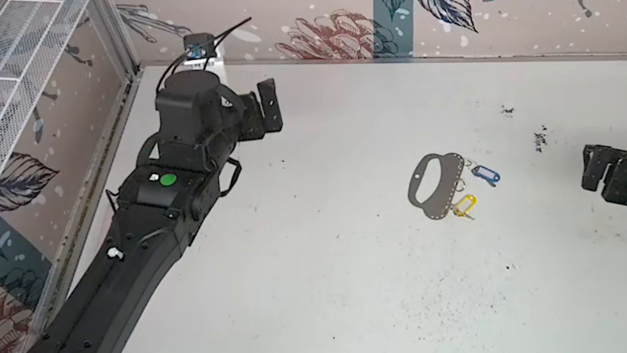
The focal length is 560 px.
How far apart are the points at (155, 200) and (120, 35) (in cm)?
80.2
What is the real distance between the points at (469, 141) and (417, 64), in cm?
25.3
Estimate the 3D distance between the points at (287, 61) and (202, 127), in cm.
69.9
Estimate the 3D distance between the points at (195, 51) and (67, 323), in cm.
32.5
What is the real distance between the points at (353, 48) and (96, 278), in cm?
87.1
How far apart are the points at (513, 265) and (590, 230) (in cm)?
15.6
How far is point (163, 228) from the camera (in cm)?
52.6
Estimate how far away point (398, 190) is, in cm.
103.5
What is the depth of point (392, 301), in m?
0.900
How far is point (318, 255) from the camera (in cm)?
97.9
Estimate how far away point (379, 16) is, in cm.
122.8
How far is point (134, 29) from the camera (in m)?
1.237
